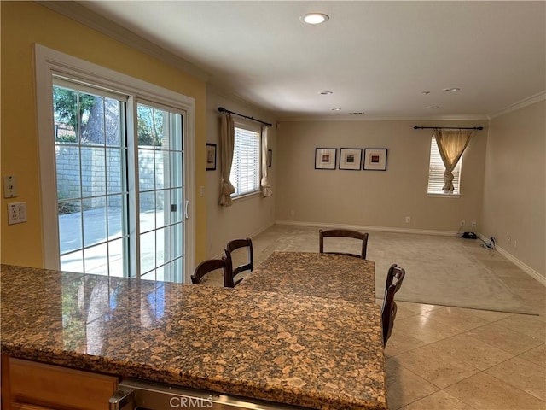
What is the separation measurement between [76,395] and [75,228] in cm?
172

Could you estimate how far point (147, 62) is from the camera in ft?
9.91

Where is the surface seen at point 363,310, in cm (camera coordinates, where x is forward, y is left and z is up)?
(126, -31, -36)

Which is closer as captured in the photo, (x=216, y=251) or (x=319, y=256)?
(x=319, y=256)

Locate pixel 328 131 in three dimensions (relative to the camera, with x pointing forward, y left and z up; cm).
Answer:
(779, -118, 156)

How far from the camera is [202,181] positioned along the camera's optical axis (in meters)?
4.12

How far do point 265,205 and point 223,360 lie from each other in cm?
667

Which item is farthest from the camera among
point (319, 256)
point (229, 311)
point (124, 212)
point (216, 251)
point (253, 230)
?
point (253, 230)

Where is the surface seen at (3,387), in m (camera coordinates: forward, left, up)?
(1.09, 0.79, -0.54)

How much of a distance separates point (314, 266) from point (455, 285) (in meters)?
2.98

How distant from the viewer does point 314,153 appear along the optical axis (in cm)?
792

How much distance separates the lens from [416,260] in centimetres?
553

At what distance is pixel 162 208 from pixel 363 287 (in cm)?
226

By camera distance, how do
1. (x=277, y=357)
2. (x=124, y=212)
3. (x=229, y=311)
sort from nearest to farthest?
(x=277, y=357)
(x=229, y=311)
(x=124, y=212)

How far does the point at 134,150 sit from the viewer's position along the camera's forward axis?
299cm

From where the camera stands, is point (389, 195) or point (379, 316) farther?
point (389, 195)

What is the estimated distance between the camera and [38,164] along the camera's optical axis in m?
2.07

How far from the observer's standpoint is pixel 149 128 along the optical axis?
322 centimetres

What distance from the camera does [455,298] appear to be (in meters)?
3.96

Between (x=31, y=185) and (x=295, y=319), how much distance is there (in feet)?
5.62

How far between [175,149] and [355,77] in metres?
2.06

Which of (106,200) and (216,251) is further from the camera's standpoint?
(216,251)

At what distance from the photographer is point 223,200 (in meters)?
5.13
